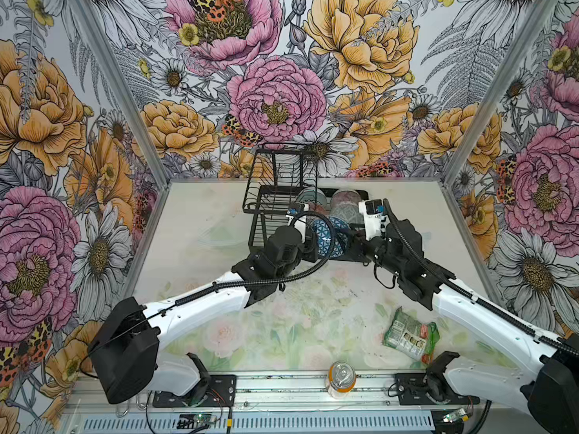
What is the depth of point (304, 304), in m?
0.902
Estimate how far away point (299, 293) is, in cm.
92.4
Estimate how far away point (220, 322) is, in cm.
87.2
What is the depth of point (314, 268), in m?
0.557
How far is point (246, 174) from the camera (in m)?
1.269
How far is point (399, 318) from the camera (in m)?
0.846
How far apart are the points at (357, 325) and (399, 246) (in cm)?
37.6
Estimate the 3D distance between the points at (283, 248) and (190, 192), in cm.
75.4
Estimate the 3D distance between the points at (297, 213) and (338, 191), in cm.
43.9
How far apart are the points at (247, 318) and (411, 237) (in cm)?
54.4
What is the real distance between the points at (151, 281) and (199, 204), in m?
0.340
